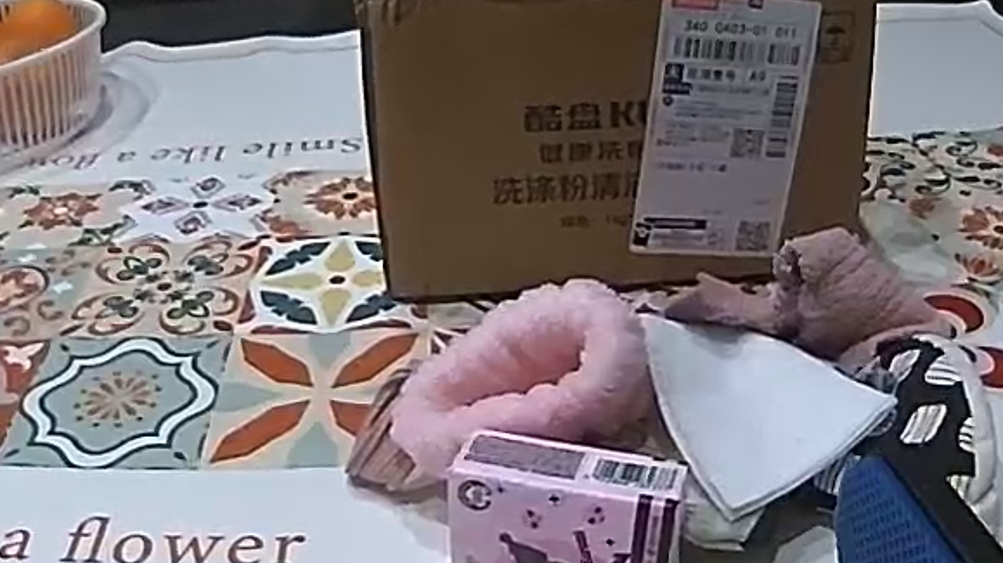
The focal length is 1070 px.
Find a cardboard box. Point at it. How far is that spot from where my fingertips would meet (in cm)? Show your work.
Where the fingertips would meet: pixel (396, 427), depth ≈ 13.1 cm
Cardboard box: pixel (511, 45), depth ≈ 44.6 cm
Forward = object depth - fingertip depth = 44.6 - 13.1 = 31.5 cm
Right of the fingertips ≈ 4.8 cm
Down from the fingertips ≈ -7.8 cm
Straight-line distance = √(forward² + right² + down²) = √(31.5² + 4.8² + (-7.8)²) = 32.8 cm
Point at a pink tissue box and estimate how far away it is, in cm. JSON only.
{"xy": [569, 530], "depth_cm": 29.9}
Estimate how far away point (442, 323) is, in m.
0.484
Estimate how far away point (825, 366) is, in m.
0.359
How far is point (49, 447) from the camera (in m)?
0.411
